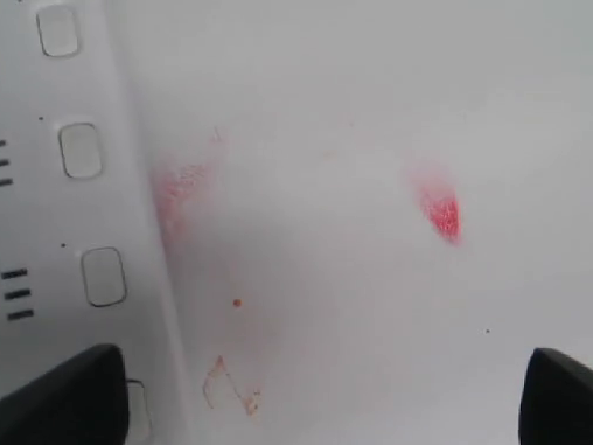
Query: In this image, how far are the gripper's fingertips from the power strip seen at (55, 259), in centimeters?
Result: about 10.7 centimeters
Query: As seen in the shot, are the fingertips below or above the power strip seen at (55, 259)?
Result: below
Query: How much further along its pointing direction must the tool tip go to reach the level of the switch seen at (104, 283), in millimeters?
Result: about 66 millimeters
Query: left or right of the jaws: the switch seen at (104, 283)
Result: left
